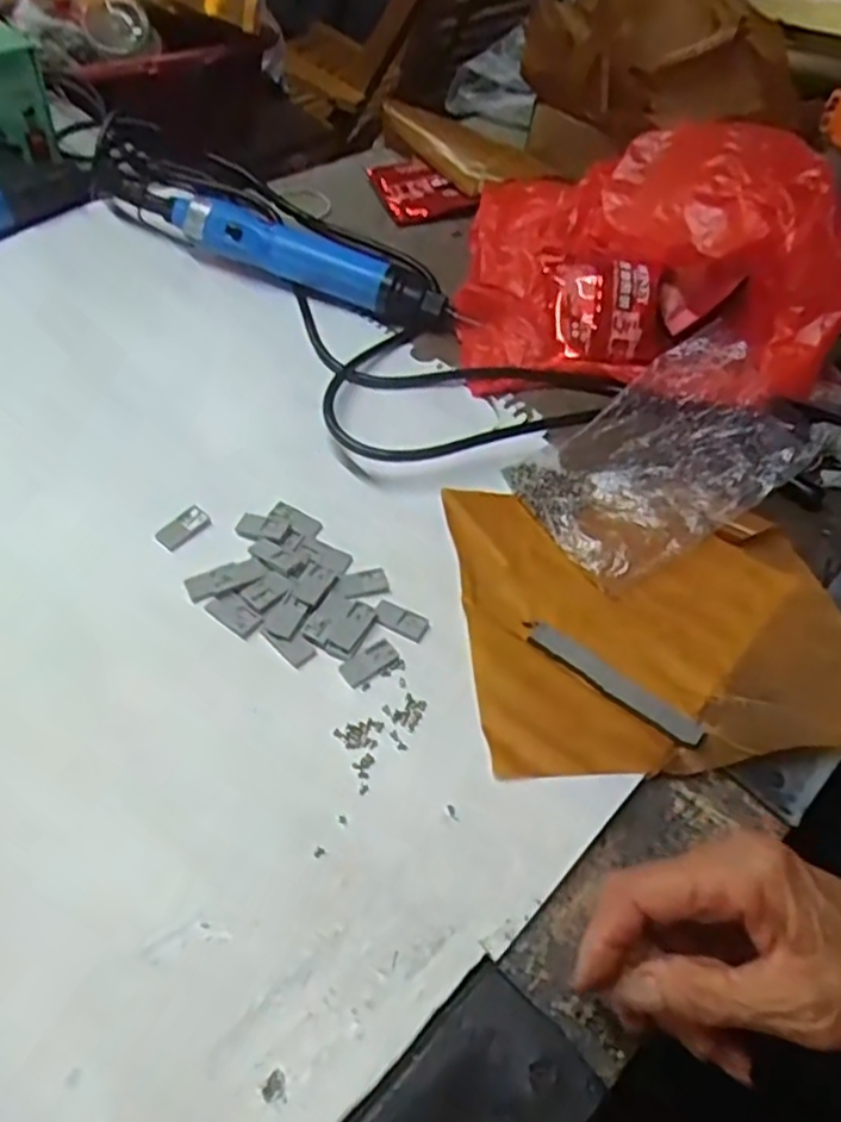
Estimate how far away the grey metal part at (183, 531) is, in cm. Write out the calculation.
Endpoints: (160, 545), (205, 512)
Actual span ≈ 3.0 cm
Apparent span = √((205 − 160)² + (545 − 512)²) = 56 px
Focal length ≈ 770 px
Distance from the camera = focal length × actual span ÷ apparent span = 770 × 3.0 ÷ 56 = 41.2 cm
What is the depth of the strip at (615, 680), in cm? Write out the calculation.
Endpoints: (529, 628), (702, 742)
Actual span ≈ 10.2 cm
Apparent span = √((702 − 529)² + (742 − 628)²) = 207 px
Distance from the camera = focal length × actual span ÷ apparent span = 770 × 10.2 ÷ 207 = 37.9 cm
